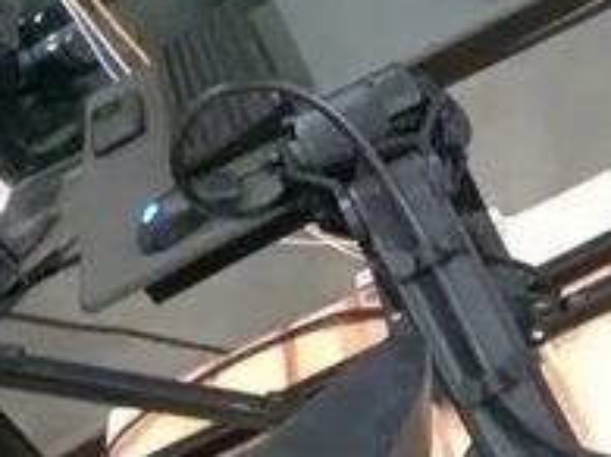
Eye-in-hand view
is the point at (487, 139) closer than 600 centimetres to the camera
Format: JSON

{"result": true}

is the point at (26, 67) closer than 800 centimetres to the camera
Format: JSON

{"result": true}

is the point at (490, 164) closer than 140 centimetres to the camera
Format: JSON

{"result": false}

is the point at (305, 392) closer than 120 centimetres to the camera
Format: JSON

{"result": true}

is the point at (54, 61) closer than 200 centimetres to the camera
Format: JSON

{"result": false}

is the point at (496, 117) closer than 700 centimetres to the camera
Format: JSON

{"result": true}

